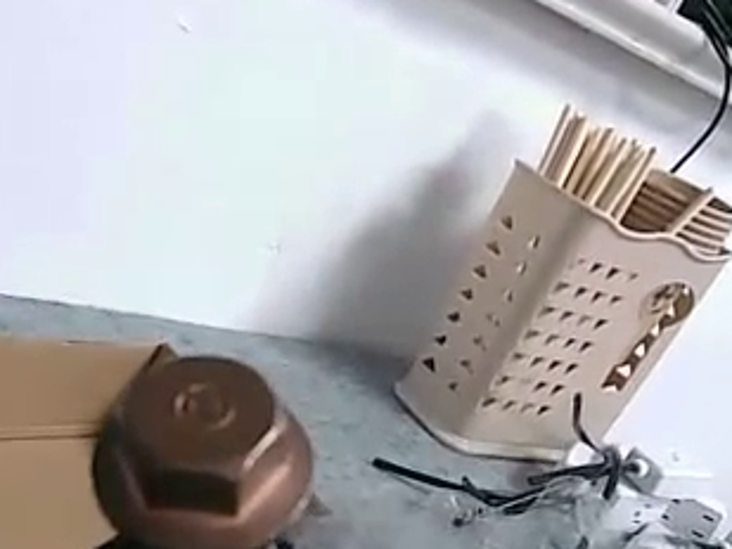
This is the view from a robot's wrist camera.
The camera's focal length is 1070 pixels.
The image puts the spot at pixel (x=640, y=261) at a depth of 0.616 meters.
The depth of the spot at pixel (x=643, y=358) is 0.667 meters.
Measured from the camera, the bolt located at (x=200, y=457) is 0.104 meters away.
